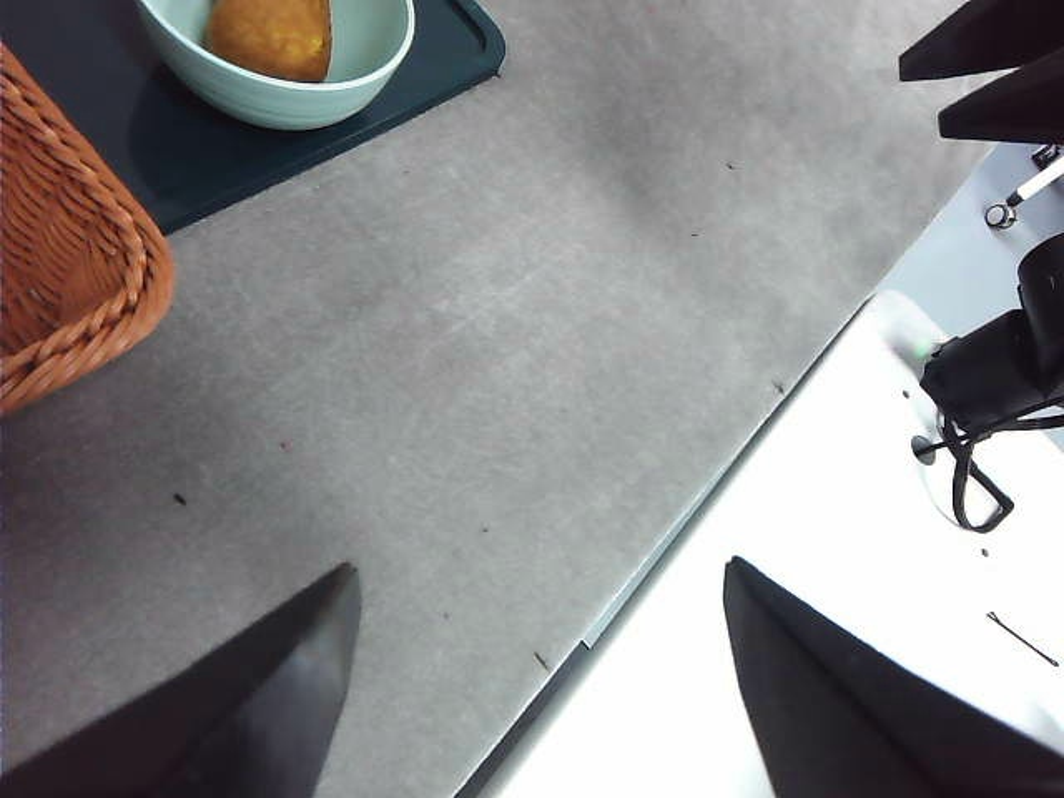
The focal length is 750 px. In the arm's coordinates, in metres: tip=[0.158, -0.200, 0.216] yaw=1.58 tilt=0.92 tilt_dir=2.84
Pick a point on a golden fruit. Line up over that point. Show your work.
Golden fruit: pixel (270, 34)
Where the gripper would land: (356, 717)
Error right in the image ≈ -0.079 m
Error up in the image ≈ 0.268 m
Image right, in the arm's axes = (cos(yaw), sin(yaw)) = (cos(1.58), sin(1.58)) = (-0.009, 1.000)
Image up, in the arm's axes = (-sin(yaw), cos(yaw)) = (-1.000, -0.009)
Move = error right × image right + error up × image up = -0.079 × (-0.009, 1.000) + 0.268 × (-1.000, -0.009) = (-0.267, -0.081) m
Goal = tip + move = (0.158, -0.200) + (-0.267, -0.081) = (-0.109, -0.281) m
Length of the move = √((-0.267)² + (-0.081)²) = 0.279 m
Lined up to begin with (within 0.02 m)? 0.279 ≥ 0.02, so no
